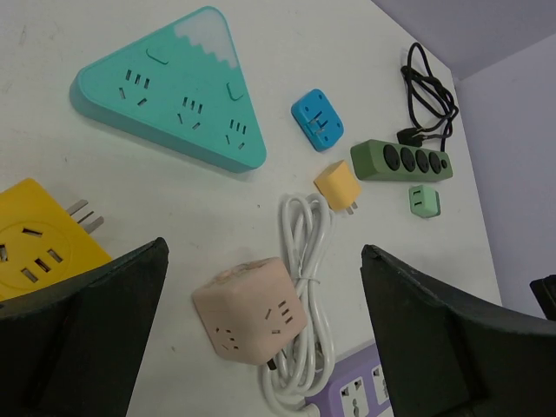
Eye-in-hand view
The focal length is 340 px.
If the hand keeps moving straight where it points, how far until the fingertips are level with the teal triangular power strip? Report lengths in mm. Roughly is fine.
Close to 140 mm.
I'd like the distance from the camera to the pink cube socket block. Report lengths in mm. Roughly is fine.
It's about 224 mm away.
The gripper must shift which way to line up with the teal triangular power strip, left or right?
Pretty sure it's left.
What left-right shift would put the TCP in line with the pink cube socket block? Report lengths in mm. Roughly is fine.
That's 10 mm left.
